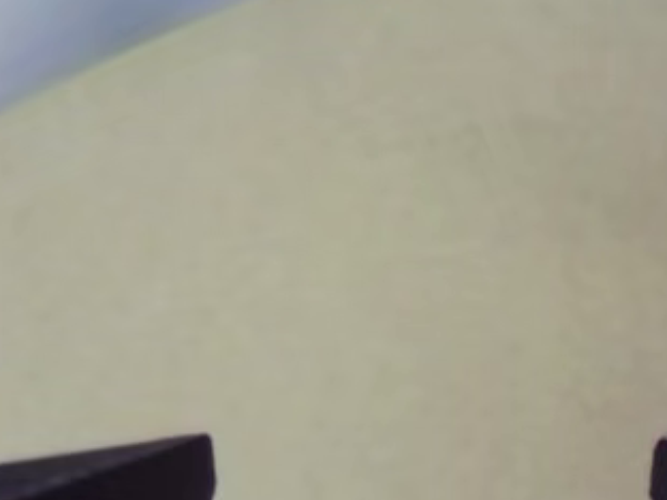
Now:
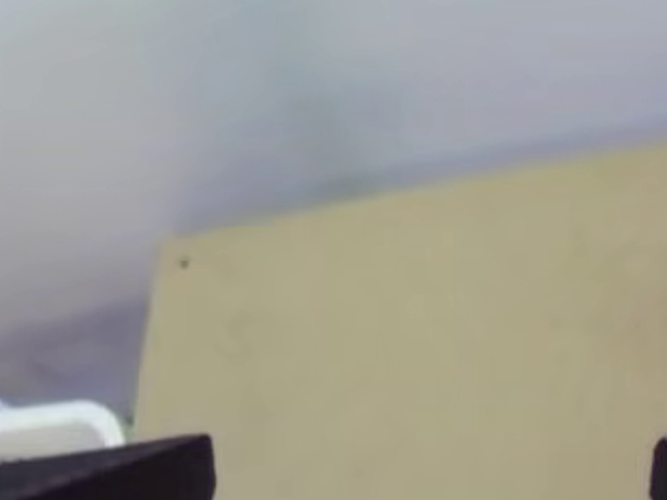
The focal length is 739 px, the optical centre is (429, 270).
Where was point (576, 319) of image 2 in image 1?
[401, 146]
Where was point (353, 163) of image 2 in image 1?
[145, 10]
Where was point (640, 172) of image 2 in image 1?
out of view
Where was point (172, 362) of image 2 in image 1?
out of view
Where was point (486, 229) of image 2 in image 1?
[289, 55]
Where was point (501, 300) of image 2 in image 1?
[309, 136]
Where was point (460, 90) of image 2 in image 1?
out of view
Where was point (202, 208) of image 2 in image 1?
out of view
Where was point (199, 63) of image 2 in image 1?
out of view
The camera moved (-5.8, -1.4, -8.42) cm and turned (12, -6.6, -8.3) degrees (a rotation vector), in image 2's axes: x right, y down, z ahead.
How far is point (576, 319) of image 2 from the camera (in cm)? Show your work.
Match in image 1: (401, 146)
Lens distortion: small
With the camera's turn undone = (401, 146) rotated by (-12, 6.6, 8.3) degrees = (493, 305)
Shift in x = 493 − 576 = -83 px
Pixels from centre = 493 − 429 = 64 px
Depth = (focal length × move right − pixels from centre × move ahead) ÷ shift = (739 × (-5.8) − 64 × (-8.42)) ÷ (-83) = (-4286.2 − (-538.88)) ÷ (-83) = -3747.32 ÷ (-83) = 45.1 cm
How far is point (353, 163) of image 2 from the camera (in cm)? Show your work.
Match in image 1: (145, 10)
Lens distortion: too large to triangulate
Depth ≈ 59.5 cm
